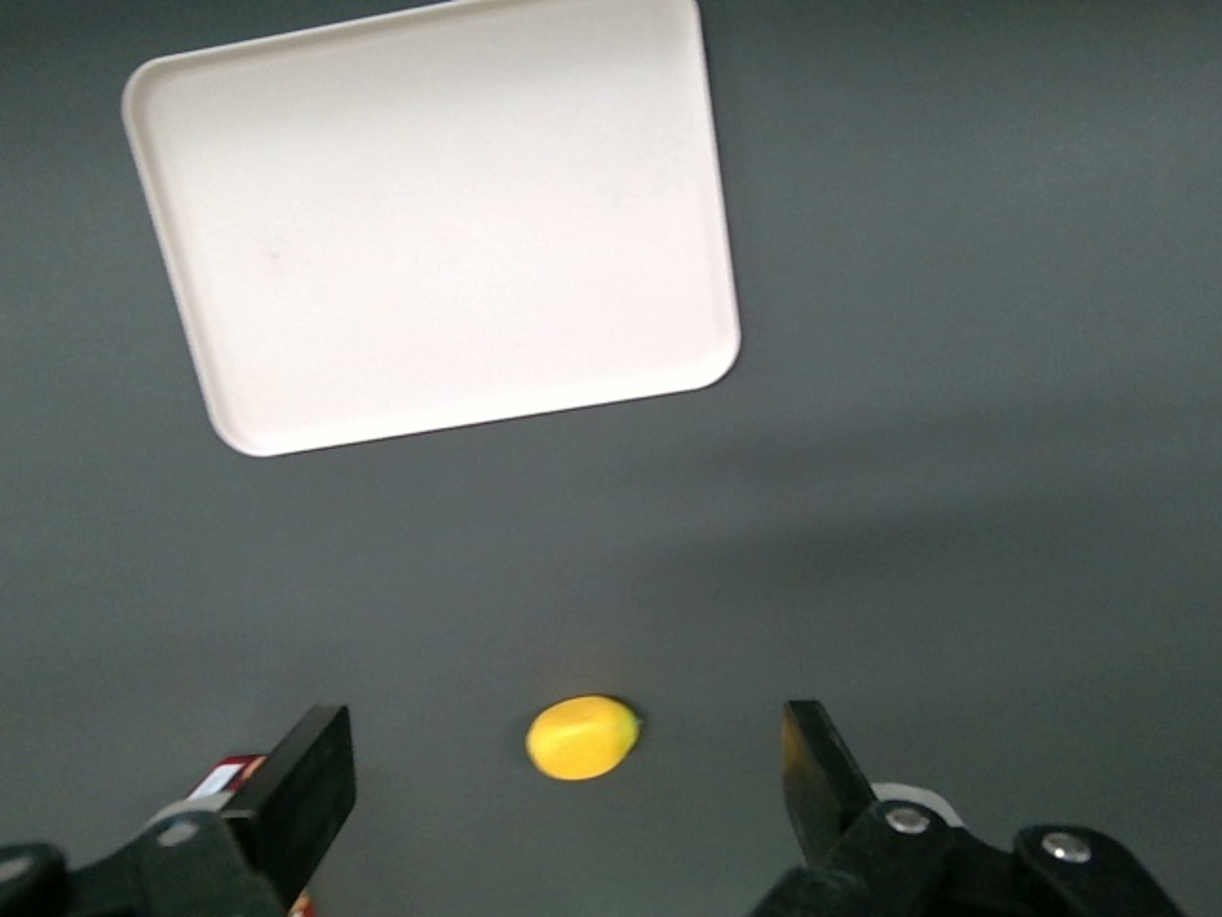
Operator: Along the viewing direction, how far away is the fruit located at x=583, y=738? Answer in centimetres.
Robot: Approx. 55.1 cm
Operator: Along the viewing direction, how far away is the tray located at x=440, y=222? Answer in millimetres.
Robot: Approx. 501 mm
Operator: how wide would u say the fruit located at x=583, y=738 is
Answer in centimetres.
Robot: Approx. 6.1 cm
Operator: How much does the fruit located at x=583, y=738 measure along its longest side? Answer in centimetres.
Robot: Approx. 8.6 cm
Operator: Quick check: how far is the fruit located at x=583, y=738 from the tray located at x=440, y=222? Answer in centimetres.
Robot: Approx. 38.3 cm
